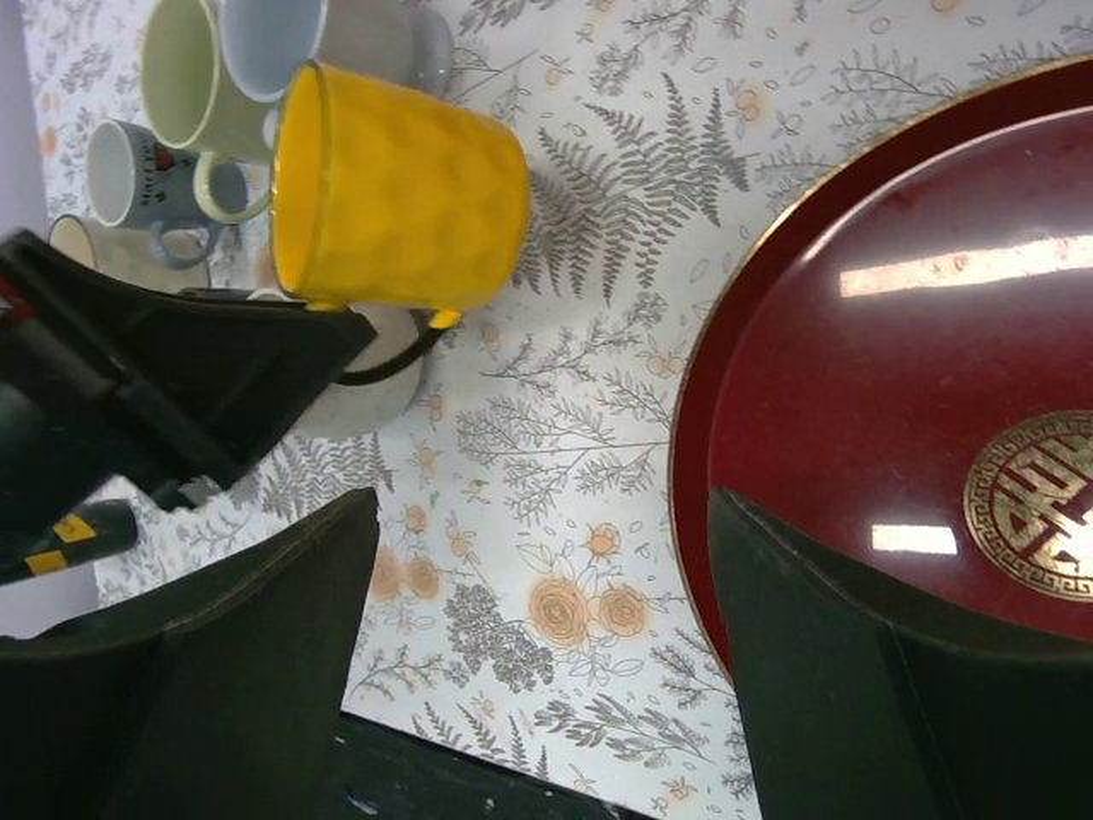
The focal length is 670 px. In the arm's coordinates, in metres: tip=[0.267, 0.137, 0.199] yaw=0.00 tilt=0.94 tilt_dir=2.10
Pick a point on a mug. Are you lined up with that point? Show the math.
Mug: at (139, 180)
Where the gripper would land if lowered straight down: (777, 427)
Gap right in the image: about -0.382 m
Gap up in the image: about 0.142 m
Image right, in the arm's axes = (cos(yaw), sin(yaw)) = (cos(0.00), sin(0.00)) = (1.000, 0.000)
Image up, in the arm's axes = (-sin(yaw), cos(yaw)) = (0.000, 1.000)
Move = gap right * image right + gap up * image up = -0.382 * (1.000, 0.000) + 0.142 * (0.000, 1.000) = (-0.382, 0.142) m
Target = tip + move = (0.267, 0.137) + (-0.382, 0.142) = (-0.115, 0.279) m
Distance to move = sqrt((-0.382)^2 + 0.142^2) = 0.408 m
Lined up (within 0.02 m)? 0.408 >= 0.02, so no
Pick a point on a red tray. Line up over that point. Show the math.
Red tray: at (890, 383)
Where the gripper would land if lowered straight down: (777, 427)
Gap right in the image: about 0.045 m
Gap up in the image: about 0.020 m
Image right, in the arm's axes = (cos(yaw), sin(yaw)) = (cos(0.00), sin(0.00)) = (1.000, 0.000)
Image up, in the arm's axes = (-sin(yaw), cos(yaw)) = (0.000, 1.000)
Move = gap right * image right + gap up * image up = 0.045 * (1.000, 0.000) + 0.020 * (0.000, 1.000) = (0.045, 0.020) m
Target = tip + move = (0.267, 0.137) + (0.045, 0.020) = (0.312, 0.157) m
Distance to move = sqrt(0.045^2 + 0.020^2) = 0.049 m
Lined up already (within 0.02 m)? 0.049 >= 0.02, so no
